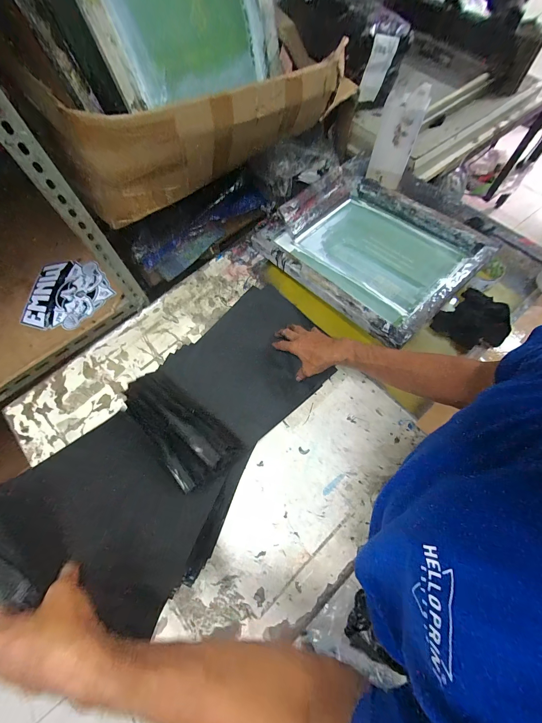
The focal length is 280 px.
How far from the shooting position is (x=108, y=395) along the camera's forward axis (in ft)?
2.089

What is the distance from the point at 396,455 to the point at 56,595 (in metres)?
0.536

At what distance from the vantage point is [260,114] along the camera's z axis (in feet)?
1.984

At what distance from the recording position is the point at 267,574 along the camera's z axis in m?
0.496

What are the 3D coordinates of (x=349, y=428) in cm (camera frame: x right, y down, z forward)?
(16.1, 13.7, 58.5)

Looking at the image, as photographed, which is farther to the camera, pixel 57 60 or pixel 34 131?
pixel 34 131

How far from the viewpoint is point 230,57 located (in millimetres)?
671

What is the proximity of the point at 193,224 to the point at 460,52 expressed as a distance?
1.043m

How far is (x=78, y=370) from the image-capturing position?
2.171ft

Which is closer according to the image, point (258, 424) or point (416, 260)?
point (258, 424)

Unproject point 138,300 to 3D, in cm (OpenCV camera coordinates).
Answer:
(-32.6, -14.9, 70.0)

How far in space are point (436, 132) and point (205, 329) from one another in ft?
3.111

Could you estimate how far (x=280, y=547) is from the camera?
0.510 metres

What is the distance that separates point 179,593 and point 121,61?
0.963 metres

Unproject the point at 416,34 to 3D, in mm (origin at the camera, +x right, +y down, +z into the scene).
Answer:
(436, -979, 853)

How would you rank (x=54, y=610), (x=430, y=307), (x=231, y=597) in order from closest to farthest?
(x=54, y=610), (x=231, y=597), (x=430, y=307)

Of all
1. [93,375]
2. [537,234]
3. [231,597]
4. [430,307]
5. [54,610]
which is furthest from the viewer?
[537,234]

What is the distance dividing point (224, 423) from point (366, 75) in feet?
3.496

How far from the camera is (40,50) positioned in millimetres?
517

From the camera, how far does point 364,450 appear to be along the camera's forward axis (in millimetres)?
565

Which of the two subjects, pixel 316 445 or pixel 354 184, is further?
pixel 354 184

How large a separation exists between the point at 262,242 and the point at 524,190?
1883mm

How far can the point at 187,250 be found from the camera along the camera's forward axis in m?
0.981
